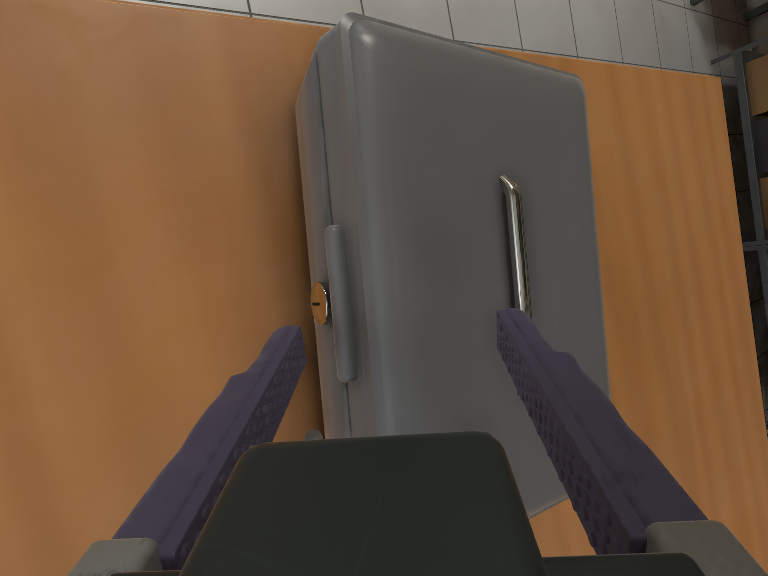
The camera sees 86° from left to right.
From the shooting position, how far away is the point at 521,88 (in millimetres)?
216

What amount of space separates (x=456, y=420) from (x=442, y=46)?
0.568 feet

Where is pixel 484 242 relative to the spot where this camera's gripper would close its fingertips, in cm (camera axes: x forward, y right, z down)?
(3.1, 4.3, -4.2)

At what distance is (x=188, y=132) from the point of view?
21.1 cm

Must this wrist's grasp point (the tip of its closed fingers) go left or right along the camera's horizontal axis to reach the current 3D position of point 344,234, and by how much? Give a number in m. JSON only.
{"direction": "left", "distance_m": 0.024}

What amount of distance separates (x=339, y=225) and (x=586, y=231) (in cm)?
14.9

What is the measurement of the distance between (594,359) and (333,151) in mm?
186

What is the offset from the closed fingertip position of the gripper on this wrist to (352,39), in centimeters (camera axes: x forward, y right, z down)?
(0.3, -1.9, -12.3)

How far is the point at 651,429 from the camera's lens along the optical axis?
1.360 ft

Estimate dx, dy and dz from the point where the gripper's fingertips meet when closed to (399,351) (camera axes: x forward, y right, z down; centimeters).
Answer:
(0.6, 0.0, 0.7)

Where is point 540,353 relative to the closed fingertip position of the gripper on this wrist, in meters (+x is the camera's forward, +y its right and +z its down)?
(-0.043, 0.041, 0.000)

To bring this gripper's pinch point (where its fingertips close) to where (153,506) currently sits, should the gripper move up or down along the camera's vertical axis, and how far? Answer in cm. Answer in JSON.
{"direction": "down", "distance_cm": 2.4}

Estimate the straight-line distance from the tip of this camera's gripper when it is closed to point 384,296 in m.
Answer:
0.018

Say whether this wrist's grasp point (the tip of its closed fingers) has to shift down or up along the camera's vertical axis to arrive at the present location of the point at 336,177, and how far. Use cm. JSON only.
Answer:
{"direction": "up", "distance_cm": 6.9}

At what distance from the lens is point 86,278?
0.187 metres

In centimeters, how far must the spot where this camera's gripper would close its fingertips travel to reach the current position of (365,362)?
2.1

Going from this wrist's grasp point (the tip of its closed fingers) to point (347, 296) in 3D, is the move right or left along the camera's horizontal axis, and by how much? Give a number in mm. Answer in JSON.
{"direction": "left", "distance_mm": 22}

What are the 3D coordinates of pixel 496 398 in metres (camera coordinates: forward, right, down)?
(0.199, 0.055, 0.054)

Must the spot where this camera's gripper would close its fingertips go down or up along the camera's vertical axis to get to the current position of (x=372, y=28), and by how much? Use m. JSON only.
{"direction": "up", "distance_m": 0.129}

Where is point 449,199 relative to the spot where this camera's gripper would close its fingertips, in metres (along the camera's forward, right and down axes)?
(0.022, 0.024, -0.060)
